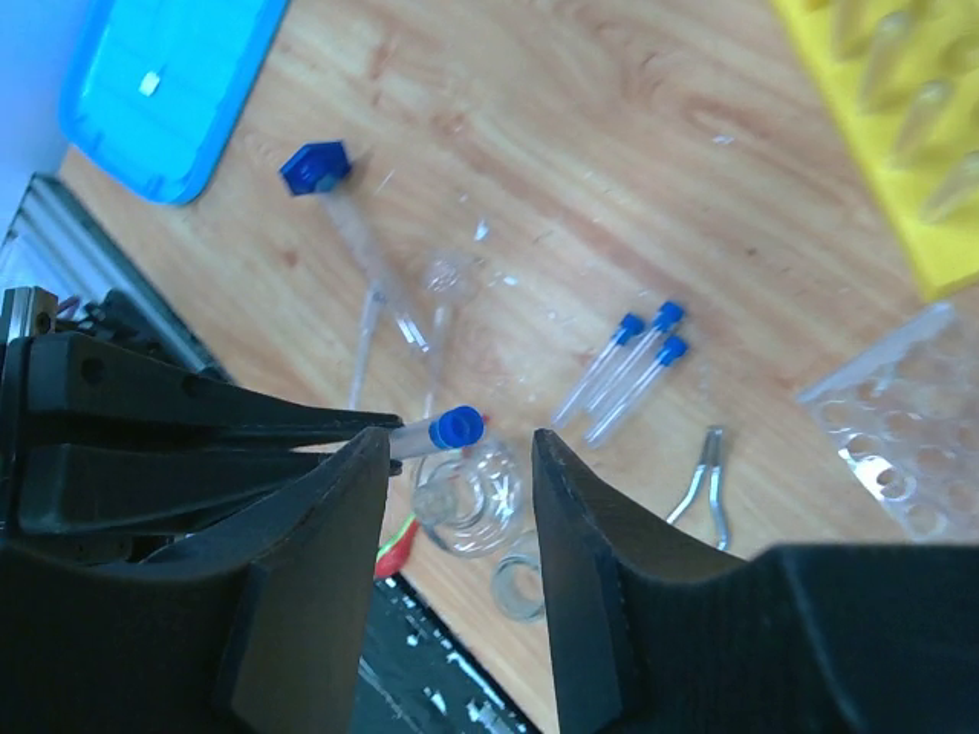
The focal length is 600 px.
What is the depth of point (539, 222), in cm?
39.1
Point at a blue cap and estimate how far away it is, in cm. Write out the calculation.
Position in the image: (317, 167)
Opposite edges: (280, 173), (350, 162)
Size in the image = sqrt((350 - 280)^2 + (173 - 162)^2) = 71 px
Physical size: about 5.2 cm
Distance from the camera = focal length * physical size / size in the image = 600 * 5.2 / 71 = 43.9 cm
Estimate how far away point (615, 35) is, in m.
0.373
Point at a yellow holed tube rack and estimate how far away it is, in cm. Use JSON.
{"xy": [892, 54], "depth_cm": 25.0}
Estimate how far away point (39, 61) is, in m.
0.604
